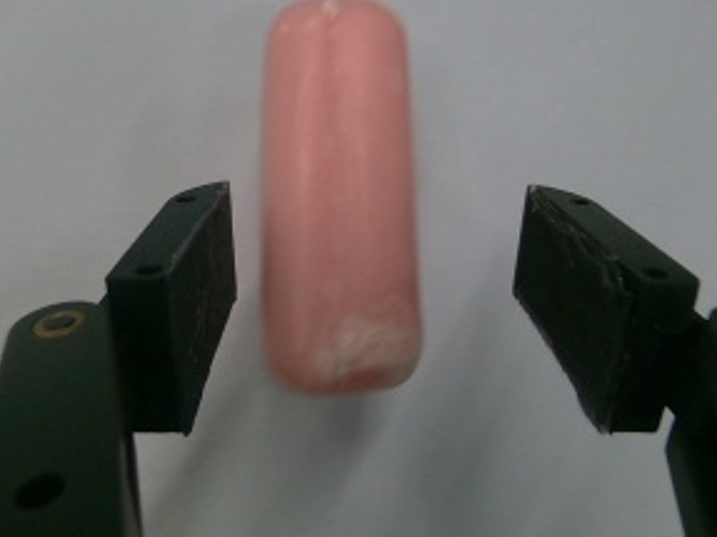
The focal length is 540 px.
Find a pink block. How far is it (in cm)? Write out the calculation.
Pixel: (341, 278)
Edges: (262, 197), (409, 190)
Size in the image = √((409 − 262)² + (197 − 190)²) = 147 px
Real size ≈ 2.7 cm
Depth = focal length × real size ÷ size in the image = 540 × 2.7 ÷ 147 = 9.9 cm
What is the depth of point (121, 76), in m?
0.15
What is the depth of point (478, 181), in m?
0.16
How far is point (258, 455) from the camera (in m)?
0.14
